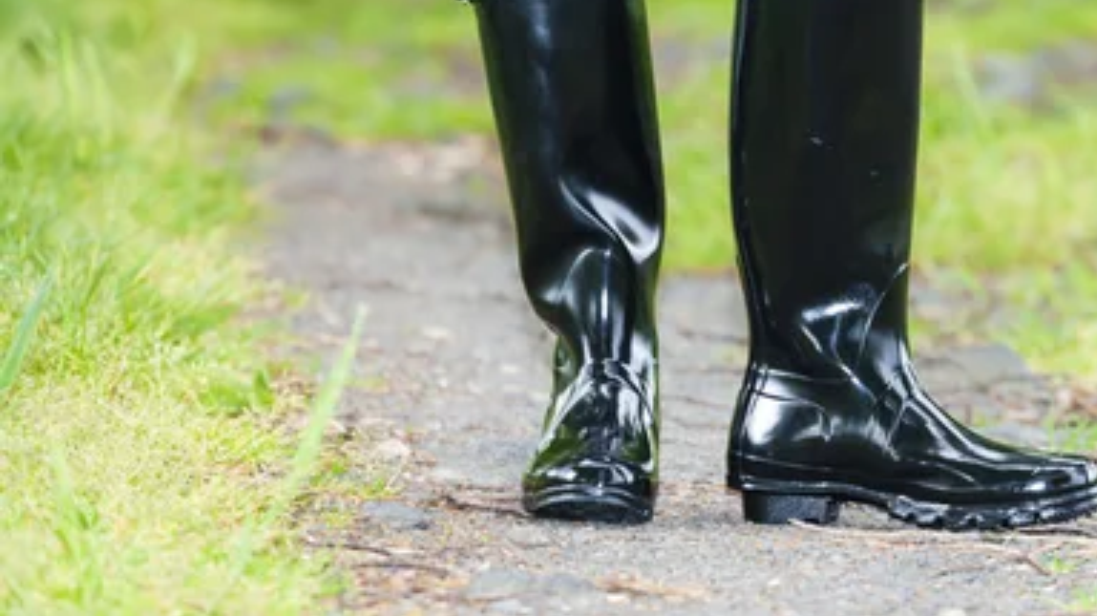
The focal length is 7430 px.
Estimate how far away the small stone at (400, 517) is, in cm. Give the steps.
Edges: (359, 510), (432, 521)
Physical size: about 4.9 cm
Size in the image = sqrt((432 - 359)^2 + (521 - 510)^2) = 74 px
Depth = focal length * physical size / size in the image = 7430 * 4.9 / 74 = 492.0 cm
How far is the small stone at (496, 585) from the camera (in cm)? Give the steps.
Edges: (470, 584), (530, 584)
Physical size: about 3.8 cm
Size in the image = 530 - 470 = 60 px
Depth = focal length * physical size / size in the image = 7430 * 3.8 / 60 = 470.6 cm
